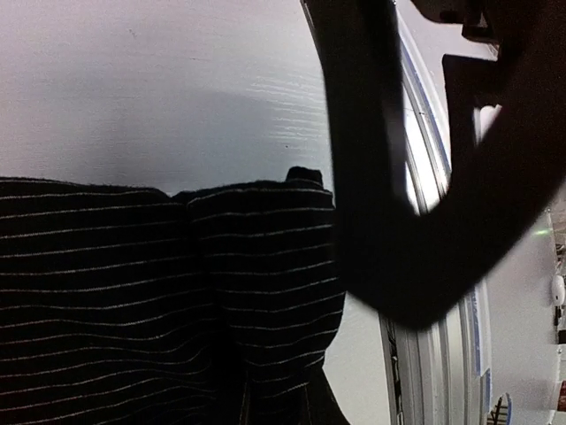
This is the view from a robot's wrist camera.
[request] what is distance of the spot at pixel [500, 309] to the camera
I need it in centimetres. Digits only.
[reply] 20.8
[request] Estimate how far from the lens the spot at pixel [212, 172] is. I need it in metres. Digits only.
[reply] 0.119
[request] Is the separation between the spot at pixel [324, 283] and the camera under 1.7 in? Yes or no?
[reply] no
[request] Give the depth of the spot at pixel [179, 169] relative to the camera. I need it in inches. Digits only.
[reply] 4.4
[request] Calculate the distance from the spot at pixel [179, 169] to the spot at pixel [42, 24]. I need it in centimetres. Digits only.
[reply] 9.8
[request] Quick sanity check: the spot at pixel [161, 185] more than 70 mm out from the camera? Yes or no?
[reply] yes
